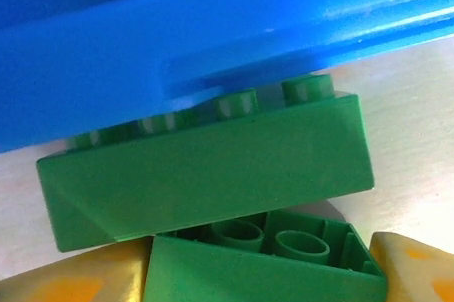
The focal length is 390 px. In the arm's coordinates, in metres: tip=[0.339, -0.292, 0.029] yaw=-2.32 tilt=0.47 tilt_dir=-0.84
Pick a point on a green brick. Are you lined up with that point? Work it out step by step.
Green brick: pixel (258, 274)
Spot straight below the gripper: (262, 231)
Gap right in the image ~ -0.002 m
Gap up in the image ~ -0.002 m
Image right, in the arm's axes = (cos(yaw), sin(yaw)) = (cos(-2.32), sin(-2.32)) = (-0.681, -0.732)
Image up, in the arm's axes = (-sin(yaw), cos(yaw)) = (0.732, -0.681)
Move = gap right * image right + gap up * image up = -0.002 * (-0.681, -0.732) + (-0.002) * (0.732, -0.681) = (0.000, 0.003) m
Target = tip + move = (0.339, -0.292) + (0.000, 0.003) = (0.339, -0.289) m
Length of the move = sqrt(0.000**2 + 0.003**2) = 0.003 m
Lined up (within 0.02 m)? 0.003 < 0.02, so yes
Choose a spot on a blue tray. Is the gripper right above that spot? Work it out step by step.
Blue tray: pixel (338, 19)
Spot straight below the gripper: (262, 231)
Gap right in the image ~ 0.007 m
Gap up in the image ~ 0.043 m
Image right, in the arm's axes = (cos(yaw), sin(yaw)) = (cos(-2.32), sin(-2.32)) = (-0.681, -0.732)
Image up, in the arm's axes = (-sin(yaw), cos(yaw)) = (0.732, -0.681)
Move = gap right * image right + gap up * image up = 0.007 * (-0.681, -0.732) + 0.043 * (0.732, -0.681) = (0.027, -0.034) m
Target = tip + move = (0.339, -0.292) + (0.027, -0.034) = (0.366, -0.326) m
Length of the move = sqrt(0.027**2 + (-0.034)**2) = 0.043 m
Lined up (within 0.02 m)? 0.043 >= 0.02, so no
